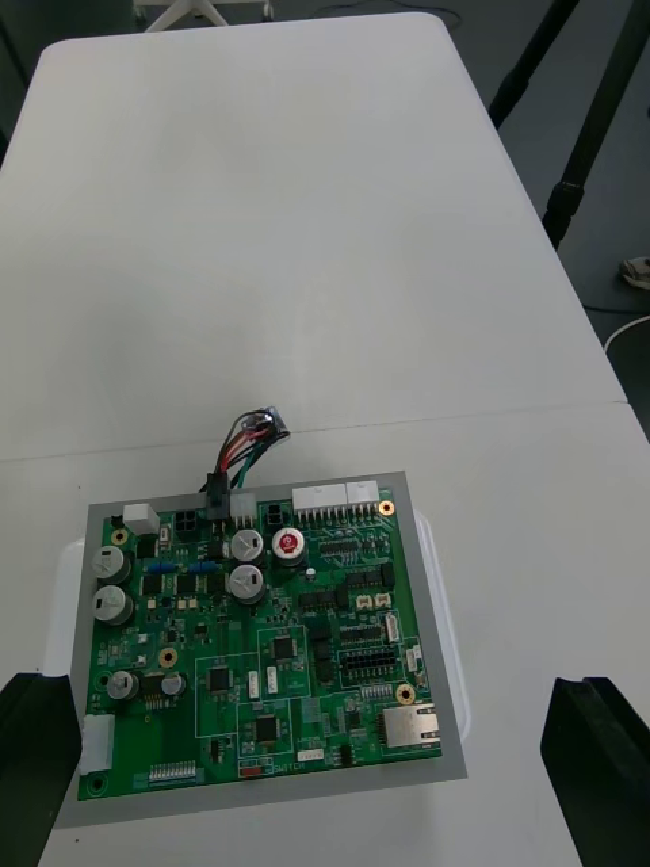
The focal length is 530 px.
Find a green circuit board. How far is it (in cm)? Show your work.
Location: (337, 654)
Edge pixels: (91, 659), (417, 621)
Size in the image = √((417 - 91)² + (659 - 621)²) = 328 px
Real size ≈ 17.2 cm
Distance from the camera = focal length · real size / size in the image = 530 · 17.2 / 328 = 27.8 cm
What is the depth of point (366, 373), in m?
0.557
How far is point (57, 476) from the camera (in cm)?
50.5
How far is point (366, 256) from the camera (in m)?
0.646
